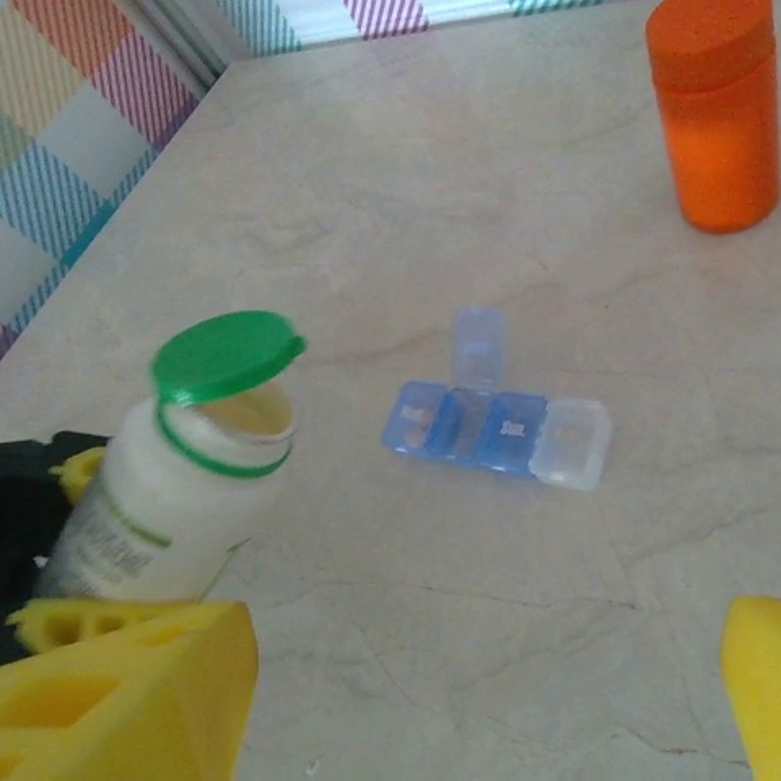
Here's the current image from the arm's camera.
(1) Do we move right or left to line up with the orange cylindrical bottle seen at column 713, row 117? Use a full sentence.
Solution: Compared with the jaws, the orange cylindrical bottle seen at column 713, row 117 is off to the right.
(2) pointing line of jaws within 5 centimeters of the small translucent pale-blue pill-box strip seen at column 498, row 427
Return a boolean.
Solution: false
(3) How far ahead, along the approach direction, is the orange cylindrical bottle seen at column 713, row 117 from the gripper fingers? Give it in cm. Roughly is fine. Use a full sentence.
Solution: Depth-wise, along the approach, the orange cylindrical bottle seen at column 713, row 117 lies in front of the fingers by 24 centimeters.
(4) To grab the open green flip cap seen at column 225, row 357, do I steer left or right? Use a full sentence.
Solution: From the hand's current position, the open green flip cap seen at column 225, row 357 is to the left.
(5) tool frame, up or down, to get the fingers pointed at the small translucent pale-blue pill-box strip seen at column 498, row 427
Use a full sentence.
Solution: To aim directly at the small translucent pale-blue pill-box strip seen at column 498, row 427, the end effector must shift, in its own frame, down.
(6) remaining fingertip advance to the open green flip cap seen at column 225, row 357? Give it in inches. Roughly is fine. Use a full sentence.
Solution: For the fingertips to be even with the open green flip cap seen at column 225, row 357, the arm must advance 3 inches.
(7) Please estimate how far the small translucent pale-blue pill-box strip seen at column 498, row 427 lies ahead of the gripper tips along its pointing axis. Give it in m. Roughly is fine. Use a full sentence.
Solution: For the fingertips to be even with the small translucent pale-blue pill-box strip seen at column 498, row 427, the arm must advance 0.20 meters.
